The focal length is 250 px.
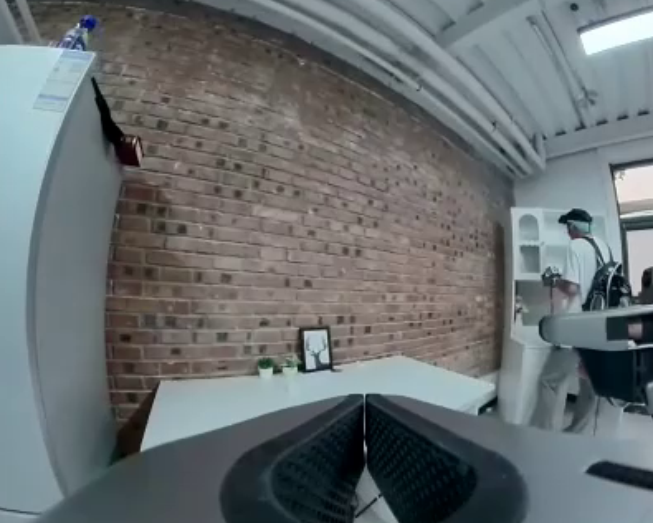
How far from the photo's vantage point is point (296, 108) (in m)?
1.180

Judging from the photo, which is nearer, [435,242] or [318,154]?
[318,154]

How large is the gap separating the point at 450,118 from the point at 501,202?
1.183 metres

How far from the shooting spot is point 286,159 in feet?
3.750

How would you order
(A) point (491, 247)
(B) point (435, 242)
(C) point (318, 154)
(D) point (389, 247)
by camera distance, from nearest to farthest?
(C) point (318, 154) → (D) point (389, 247) → (B) point (435, 242) → (A) point (491, 247)

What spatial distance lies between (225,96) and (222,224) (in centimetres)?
59.3

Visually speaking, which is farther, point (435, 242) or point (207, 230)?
point (435, 242)

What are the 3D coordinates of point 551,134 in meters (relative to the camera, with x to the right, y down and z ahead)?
(2.487, -1.511, 2.018)

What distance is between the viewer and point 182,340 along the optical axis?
0.883 metres

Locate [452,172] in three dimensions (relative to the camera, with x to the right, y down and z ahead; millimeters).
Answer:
(999, -736, 1818)

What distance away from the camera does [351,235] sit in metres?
1.293

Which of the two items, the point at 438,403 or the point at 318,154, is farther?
the point at 318,154

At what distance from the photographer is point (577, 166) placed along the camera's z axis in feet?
6.225

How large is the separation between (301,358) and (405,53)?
5.895 feet

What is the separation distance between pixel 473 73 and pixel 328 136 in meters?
1.475

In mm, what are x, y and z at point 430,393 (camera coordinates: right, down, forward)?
(392, 508, 830)

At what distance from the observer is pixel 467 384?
89.1 cm

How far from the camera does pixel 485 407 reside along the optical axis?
1.827 metres

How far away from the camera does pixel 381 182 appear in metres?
1.422

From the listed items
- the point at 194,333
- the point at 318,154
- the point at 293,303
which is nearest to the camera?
the point at 194,333

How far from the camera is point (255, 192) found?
1.065 metres

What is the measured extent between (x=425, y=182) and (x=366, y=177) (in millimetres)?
545

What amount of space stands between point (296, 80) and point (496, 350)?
275.6 cm
